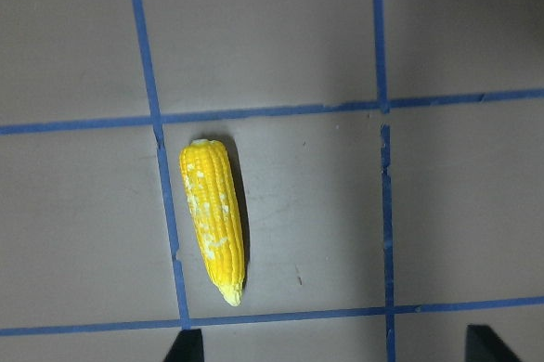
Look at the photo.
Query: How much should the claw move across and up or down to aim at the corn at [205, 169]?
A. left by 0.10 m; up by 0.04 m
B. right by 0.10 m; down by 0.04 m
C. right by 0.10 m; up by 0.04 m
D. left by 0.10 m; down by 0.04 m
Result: A. left by 0.10 m; up by 0.04 m
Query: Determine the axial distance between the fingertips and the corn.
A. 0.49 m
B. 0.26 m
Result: B. 0.26 m
